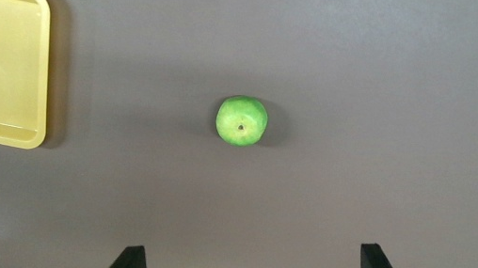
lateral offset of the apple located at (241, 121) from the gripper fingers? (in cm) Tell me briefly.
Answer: 4.0 centimetres to the left, approximately.
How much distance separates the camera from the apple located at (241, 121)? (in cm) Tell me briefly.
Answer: About 53.9 centimetres.
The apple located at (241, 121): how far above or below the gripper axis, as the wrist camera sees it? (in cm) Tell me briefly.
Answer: About 1.2 centimetres up.
